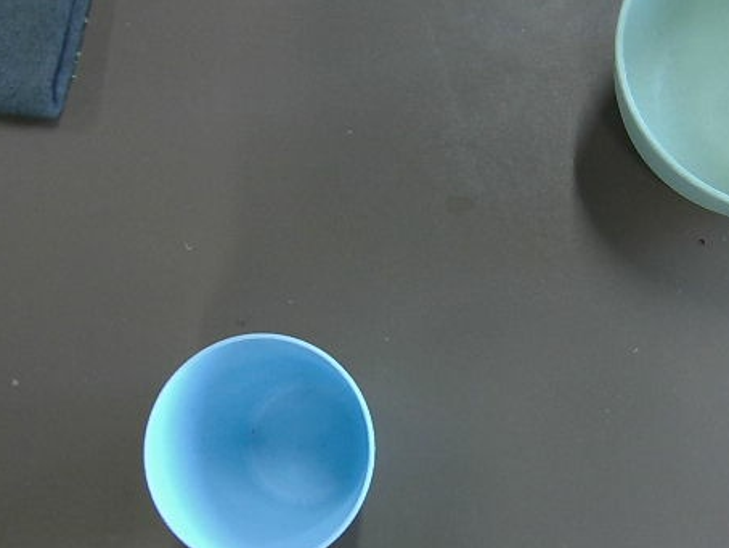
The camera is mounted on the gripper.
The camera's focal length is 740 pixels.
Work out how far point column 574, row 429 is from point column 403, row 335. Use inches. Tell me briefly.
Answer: The distance of point column 574, row 429 from point column 403, row 335 is about 3 inches.
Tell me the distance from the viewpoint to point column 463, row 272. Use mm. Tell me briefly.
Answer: From the viewpoint of this photo, point column 463, row 272 is 335 millimeters away.
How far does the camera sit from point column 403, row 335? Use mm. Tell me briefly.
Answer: Looking through the camera, point column 403, row 335 is about 332 millimeters away.
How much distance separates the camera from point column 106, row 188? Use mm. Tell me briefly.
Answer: Relative to the camera, point column 106, row 188 sits at a depth of 361 millimeters.
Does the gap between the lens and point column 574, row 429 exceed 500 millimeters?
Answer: no
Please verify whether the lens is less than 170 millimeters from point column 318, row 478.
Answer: no
